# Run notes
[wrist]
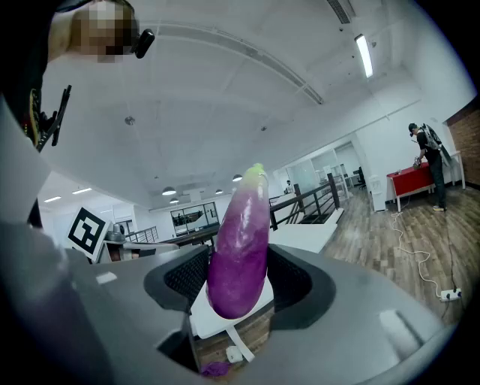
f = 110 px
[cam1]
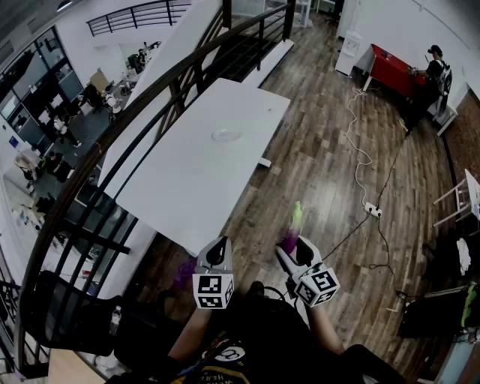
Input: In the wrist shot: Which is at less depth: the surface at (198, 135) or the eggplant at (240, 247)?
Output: the eggplant at (240, 247)
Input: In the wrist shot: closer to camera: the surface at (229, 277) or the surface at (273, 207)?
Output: the surface at (229, 277)
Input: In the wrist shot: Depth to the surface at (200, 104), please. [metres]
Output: around 2.15 m
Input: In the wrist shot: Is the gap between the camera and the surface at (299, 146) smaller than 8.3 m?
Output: yep
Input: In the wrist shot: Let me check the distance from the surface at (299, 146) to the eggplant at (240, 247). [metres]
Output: around 4.46 m
